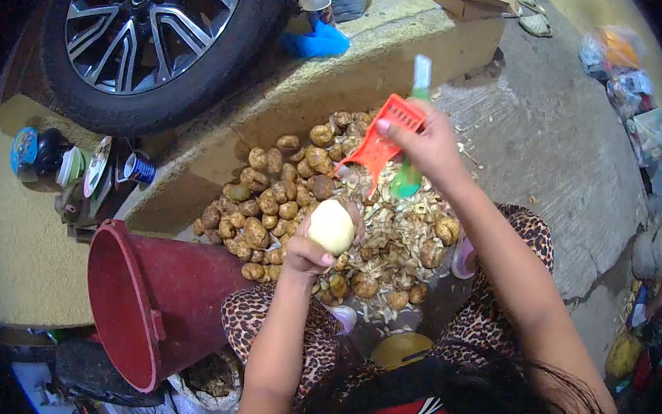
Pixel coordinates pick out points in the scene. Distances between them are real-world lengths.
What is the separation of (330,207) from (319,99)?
48.3cm

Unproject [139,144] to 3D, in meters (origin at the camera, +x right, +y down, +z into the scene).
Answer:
(-0.550, -0.179, 0.487)

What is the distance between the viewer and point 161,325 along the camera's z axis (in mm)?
318

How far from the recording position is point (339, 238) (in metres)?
0.260

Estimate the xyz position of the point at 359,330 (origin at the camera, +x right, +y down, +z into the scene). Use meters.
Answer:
(0.095, 0.416, 0.712)

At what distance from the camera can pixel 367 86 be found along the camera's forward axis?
0.639 metres

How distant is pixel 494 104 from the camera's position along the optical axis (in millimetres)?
653

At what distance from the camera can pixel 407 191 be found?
66.4 cm

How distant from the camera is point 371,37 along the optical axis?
49.5cm

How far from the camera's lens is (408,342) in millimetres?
578

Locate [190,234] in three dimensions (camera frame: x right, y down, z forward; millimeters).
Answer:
(-610, 119, 888)

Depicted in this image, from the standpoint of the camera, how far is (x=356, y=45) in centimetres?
50.4

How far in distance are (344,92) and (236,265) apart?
65.6 cm

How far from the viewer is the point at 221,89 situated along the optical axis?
0.465 meters

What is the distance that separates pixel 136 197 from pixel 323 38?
756 millimetres

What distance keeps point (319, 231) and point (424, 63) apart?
0.807 feet
